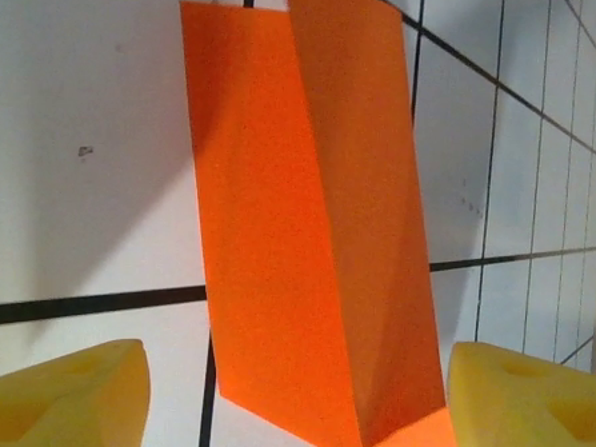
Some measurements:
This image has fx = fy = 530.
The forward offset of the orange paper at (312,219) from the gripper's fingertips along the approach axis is 1.2 in.
